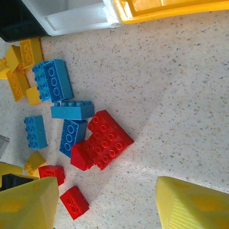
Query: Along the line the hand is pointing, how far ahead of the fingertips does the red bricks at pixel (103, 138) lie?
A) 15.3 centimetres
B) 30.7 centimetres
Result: A
